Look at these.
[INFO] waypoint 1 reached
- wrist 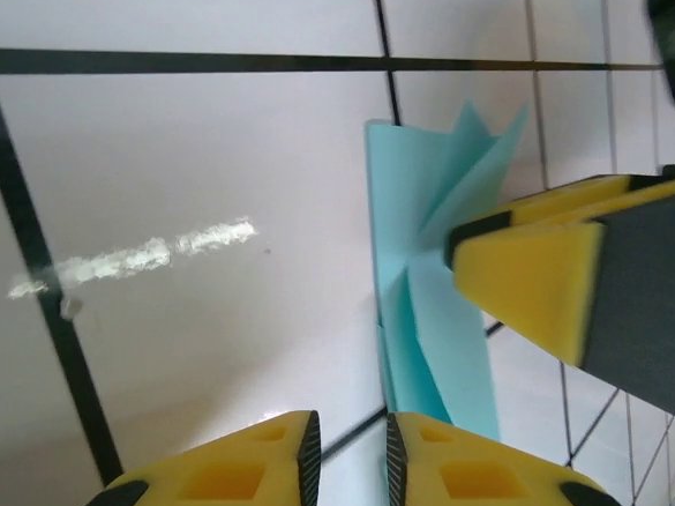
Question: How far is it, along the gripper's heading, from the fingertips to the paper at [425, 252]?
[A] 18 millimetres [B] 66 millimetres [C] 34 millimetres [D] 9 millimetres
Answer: [B]

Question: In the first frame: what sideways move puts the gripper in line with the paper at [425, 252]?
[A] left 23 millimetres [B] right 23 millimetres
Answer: [B]

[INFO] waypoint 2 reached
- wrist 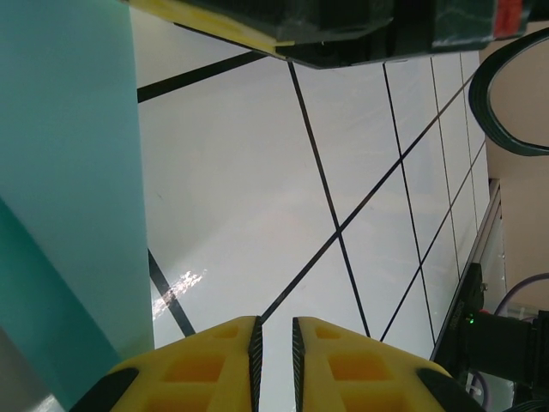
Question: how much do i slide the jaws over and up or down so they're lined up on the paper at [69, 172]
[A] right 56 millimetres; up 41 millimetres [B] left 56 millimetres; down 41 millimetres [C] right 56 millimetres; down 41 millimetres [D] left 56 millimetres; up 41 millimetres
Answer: [D]

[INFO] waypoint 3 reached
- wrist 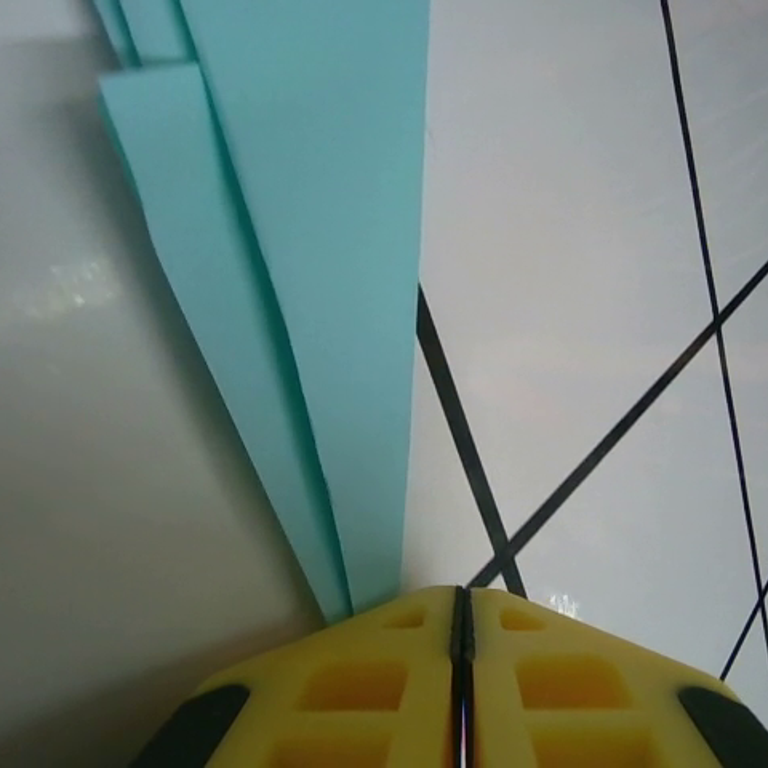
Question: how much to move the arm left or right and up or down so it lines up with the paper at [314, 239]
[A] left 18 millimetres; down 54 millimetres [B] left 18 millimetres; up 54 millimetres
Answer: [B]

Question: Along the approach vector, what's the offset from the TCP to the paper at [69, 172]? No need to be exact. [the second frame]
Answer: 16 millimetres

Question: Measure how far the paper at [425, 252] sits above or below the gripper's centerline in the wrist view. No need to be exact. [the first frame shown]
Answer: up 10 millimetres

